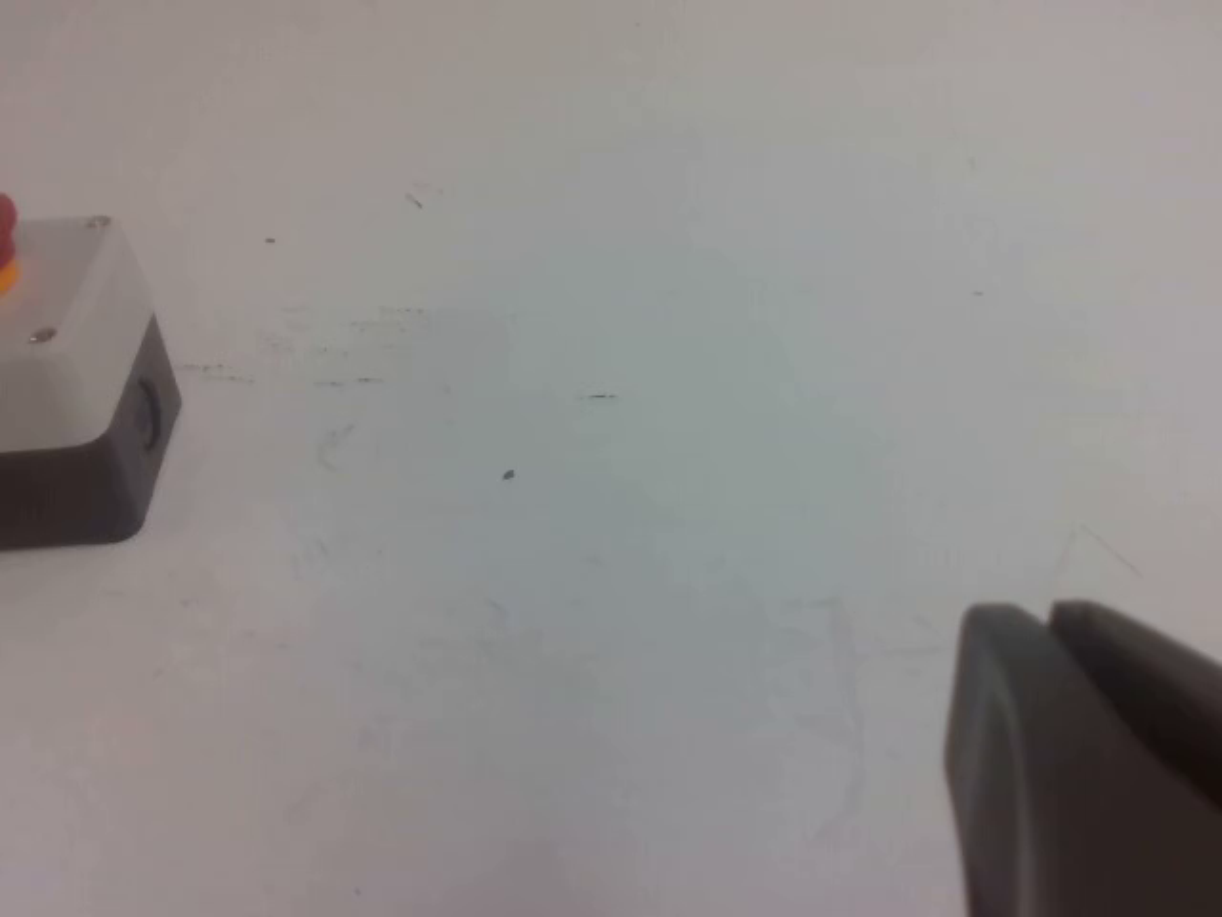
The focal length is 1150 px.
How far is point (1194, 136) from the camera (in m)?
0.470
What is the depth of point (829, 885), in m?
0.235
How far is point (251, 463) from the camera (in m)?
0.347
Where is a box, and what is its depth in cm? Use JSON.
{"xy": [77, 383], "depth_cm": 29.3}
